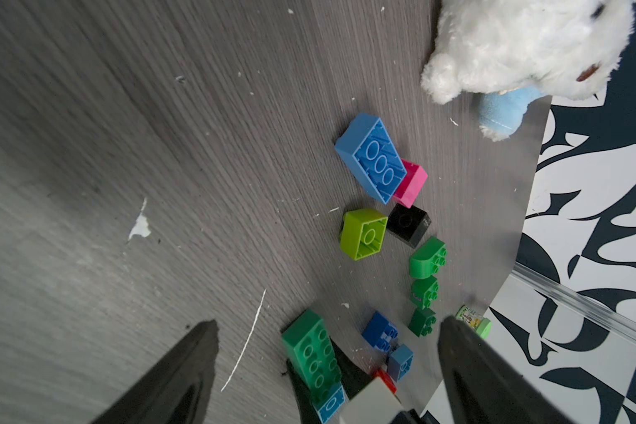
<question>If the green brick located at x=305, y=337 were nudged slightly to the right in the image, would the gap between it and the pink brick located at x=405, y=195 in the photo shrink?</question>
<answer>Yes.</answer>
<question>If the image is read out row by row starting from the top, is the pink brick located at x=405, y=195 reached after the green brick located at x=305, y=337?</question>
<answer>No.</answer>
<question>If someone meant to list the pink brick located at x=405, y=195 and the green brick located at x=305, y=337 from right to left but mistakenly went left to right, which would they name first, the green brick located at x=305, y=337 or the pink brick located at x=405, y=195?</question>
<answer>The green brick.</answer>
